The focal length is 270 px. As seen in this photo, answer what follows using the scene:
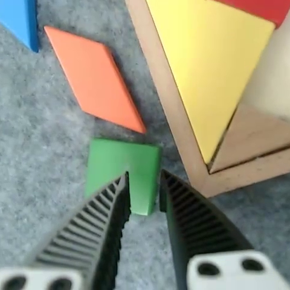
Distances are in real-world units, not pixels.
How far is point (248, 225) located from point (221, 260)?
70mm

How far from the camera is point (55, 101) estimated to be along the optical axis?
0.504 feet

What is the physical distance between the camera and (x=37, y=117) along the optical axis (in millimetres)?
157

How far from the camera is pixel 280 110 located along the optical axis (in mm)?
125

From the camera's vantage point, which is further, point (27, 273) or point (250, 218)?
point (250, 218)

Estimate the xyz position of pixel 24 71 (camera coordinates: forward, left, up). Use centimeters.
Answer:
(15.7, 6.7, 4.1)

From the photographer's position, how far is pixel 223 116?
0.411ft

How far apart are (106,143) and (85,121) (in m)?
0.023

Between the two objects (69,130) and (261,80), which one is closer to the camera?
(261,80)

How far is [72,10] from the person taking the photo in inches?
5.86

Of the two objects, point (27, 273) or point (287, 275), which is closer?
point (27, 273)

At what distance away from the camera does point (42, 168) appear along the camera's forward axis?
0.158 meters

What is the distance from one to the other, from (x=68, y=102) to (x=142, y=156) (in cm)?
5.3

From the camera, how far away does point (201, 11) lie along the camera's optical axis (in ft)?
0.411

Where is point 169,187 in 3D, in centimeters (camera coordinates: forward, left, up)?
(11.5, -1.0, -1.8)

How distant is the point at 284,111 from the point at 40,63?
12.9 centimetres

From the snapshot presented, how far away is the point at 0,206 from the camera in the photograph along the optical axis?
0.545ft
